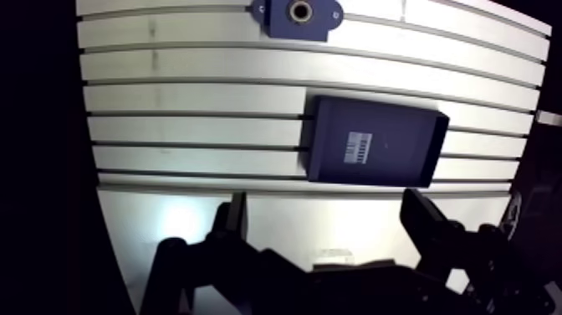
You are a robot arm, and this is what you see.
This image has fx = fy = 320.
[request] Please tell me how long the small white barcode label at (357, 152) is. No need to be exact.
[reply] Approximately 5 centimeters.
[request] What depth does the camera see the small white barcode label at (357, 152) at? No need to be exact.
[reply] I'd estimate 48 centimeters.
